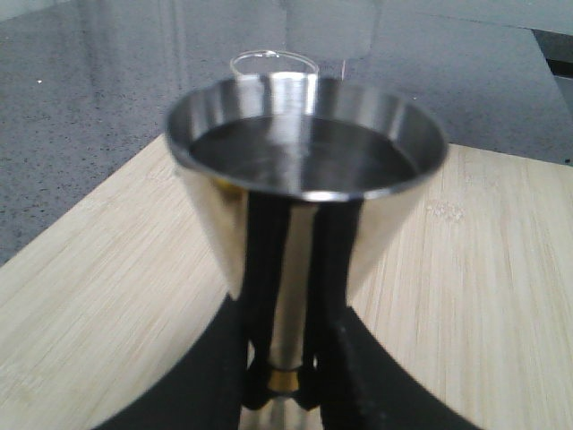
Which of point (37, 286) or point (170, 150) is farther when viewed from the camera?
point (37, 286)

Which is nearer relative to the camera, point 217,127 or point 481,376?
point 217,127

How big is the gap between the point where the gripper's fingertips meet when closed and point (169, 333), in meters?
0.072

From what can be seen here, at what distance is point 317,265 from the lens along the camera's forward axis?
0.073 metres

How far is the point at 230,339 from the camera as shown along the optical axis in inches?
3.41

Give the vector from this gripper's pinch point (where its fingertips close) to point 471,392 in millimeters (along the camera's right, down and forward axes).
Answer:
(66, 37, 42)

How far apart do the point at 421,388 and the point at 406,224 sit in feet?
0.548

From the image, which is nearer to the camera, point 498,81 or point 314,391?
point 314,391

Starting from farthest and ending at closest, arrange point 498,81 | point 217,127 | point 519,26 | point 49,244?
point 519,26 > point 498,81 > point 49,244 > point 217,127

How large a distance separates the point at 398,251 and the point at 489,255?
0.045 metres

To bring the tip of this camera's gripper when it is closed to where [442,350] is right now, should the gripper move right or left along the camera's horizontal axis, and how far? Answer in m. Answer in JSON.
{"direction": "right", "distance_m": 0.061}

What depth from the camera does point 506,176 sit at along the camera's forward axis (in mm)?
279

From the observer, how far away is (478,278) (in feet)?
0.674

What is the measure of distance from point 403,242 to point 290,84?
0.448ft

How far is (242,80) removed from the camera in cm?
10.4

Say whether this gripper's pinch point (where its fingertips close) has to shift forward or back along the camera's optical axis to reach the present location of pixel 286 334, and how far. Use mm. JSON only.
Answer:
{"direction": "back", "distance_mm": 28}

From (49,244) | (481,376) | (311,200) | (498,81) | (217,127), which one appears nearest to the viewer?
(311,200)

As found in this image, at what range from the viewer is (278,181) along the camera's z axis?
106 millimetres

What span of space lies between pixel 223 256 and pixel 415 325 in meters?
0.126

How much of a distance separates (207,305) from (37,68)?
1.121 ft

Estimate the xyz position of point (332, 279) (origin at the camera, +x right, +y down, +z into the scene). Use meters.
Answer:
(0.008, 0.014, 0.077)

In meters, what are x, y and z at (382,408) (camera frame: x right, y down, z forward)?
(0.014, 0.031, 0.067)

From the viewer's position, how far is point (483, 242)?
226 mm

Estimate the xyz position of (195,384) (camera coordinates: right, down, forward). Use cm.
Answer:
(-1.5, 3.0, 7.1)

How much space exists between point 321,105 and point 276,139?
0.047 ft

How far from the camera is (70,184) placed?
0.272 m

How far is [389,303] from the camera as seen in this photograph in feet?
0.621
